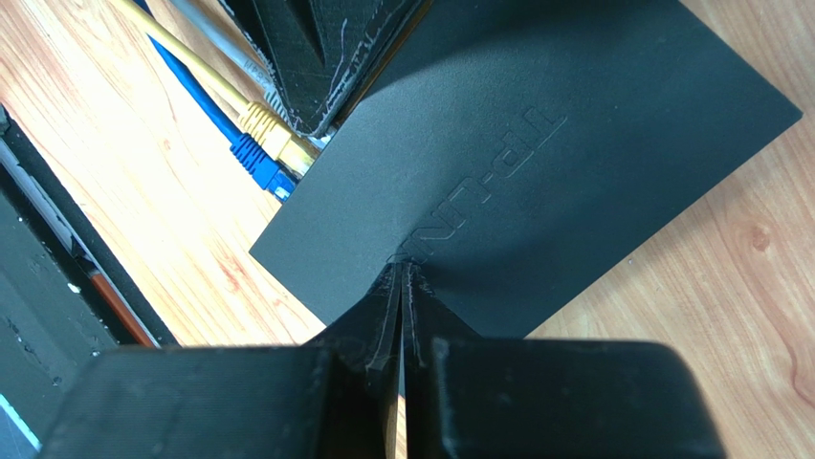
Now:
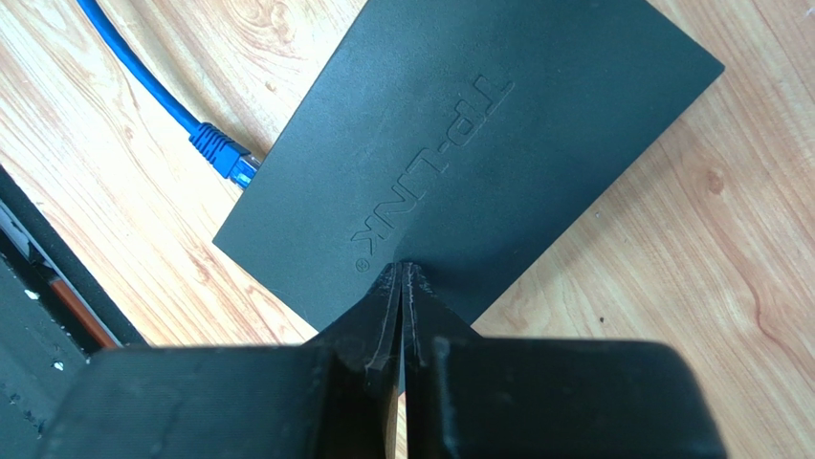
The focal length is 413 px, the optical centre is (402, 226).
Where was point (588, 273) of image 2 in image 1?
[616, 317]
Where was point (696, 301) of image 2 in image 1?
[727, 355]
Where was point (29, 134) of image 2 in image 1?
[74, 139]
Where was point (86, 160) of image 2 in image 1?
[126, 167]
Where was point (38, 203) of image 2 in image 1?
[81, 204]
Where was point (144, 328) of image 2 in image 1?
[175, 327]
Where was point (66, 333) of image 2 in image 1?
[104, 326]
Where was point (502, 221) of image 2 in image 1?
[532, 268]
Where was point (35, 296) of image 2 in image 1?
[77, 290]
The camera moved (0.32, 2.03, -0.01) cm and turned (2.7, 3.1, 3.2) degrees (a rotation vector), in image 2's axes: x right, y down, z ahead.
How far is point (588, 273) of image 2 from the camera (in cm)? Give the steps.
Match in image 1: (616, 317)
Lens distortion: small
Without the rotation = (616, 317) rotated by (-2.7, -3.1, -3.2) degrees = (596, 324)
Disparity in y = 324 - 273 = 51 px
Pixels from centre = 324 - 226 = 98 px
Depth = (focal length * move down - pixels from centre * move ahead) / disparity = (413 * 2.03 - 98 * (-0.01)) / 51 = (838.39 - (-0.98)) / 51 = 839.37 / 51 = 16.5 cm
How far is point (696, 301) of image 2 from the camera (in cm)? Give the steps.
Match in image 1: (727, 355)
Lens distortion: small
Without the rotation = (727, 355) rotated by (-2.7, -3.1, -3.2) degrees = (704, 354)
Disparity in y = 354 - 301 = 53 px
Pixels from centre = 354 - 226 = 128 px
Depth = (focal length * move down - pixels from centre * move ahead) / disparity = (413 * 2.03 - 128 * (-0.01)) / 53 = (838.39 - (-1.28)) / 53 = 839.67 / 53 = 15.8 cm
